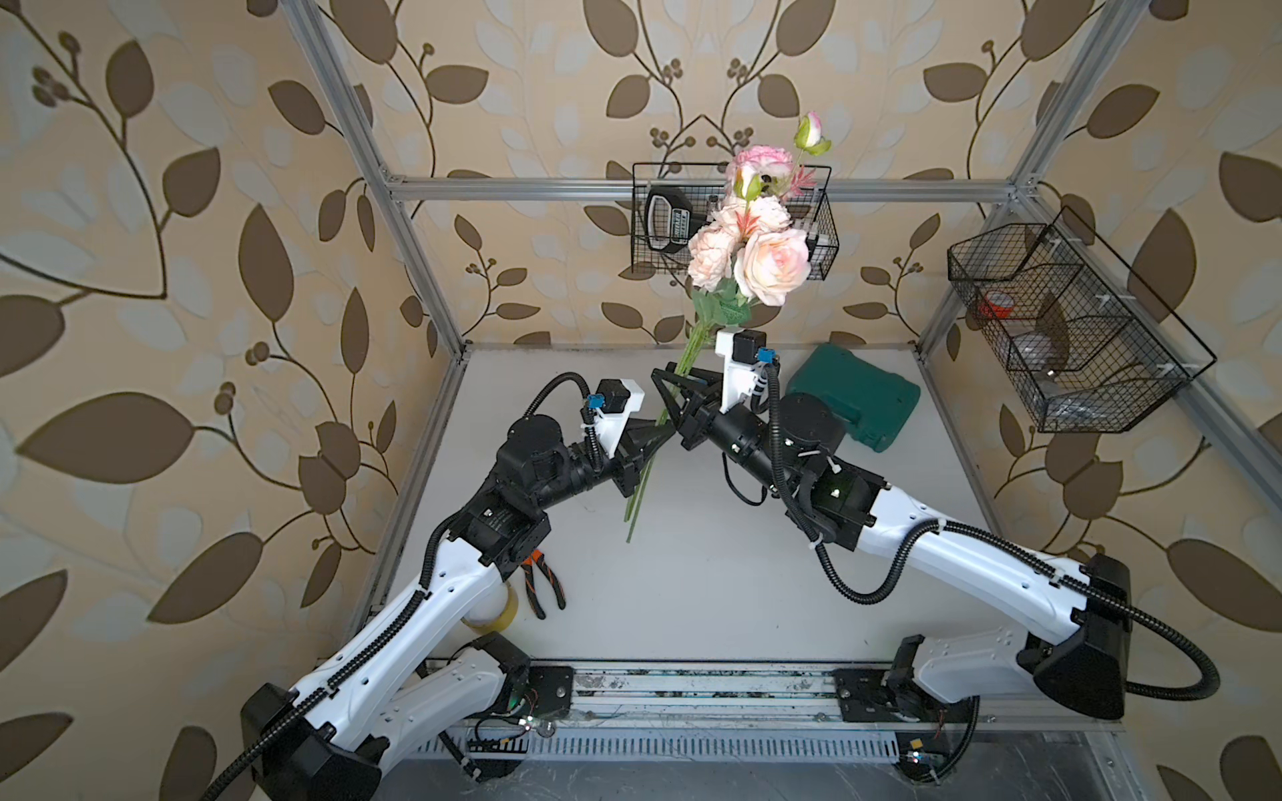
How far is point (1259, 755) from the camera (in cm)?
55.3
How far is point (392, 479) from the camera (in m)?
1.002
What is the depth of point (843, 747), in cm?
71.0
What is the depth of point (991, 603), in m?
0.452
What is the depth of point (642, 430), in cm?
62.1
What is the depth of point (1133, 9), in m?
0.708
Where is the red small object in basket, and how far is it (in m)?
(985, 306), 0.834 m
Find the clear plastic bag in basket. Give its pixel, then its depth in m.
(1034, 351), 0.811 m
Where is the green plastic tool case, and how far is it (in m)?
(890, 401), 1.051 m
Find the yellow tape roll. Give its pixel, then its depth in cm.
(504, 620), 80.5 cm
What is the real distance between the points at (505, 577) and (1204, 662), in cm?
59.9
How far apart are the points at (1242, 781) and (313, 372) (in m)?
1.354
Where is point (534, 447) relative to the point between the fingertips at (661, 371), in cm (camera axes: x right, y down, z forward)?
-13.0, 8.4, -11.7
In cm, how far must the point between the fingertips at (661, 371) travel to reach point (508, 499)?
23.7
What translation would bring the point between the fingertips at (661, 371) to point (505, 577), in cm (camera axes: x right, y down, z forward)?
-16.5, 22.3, -10.0
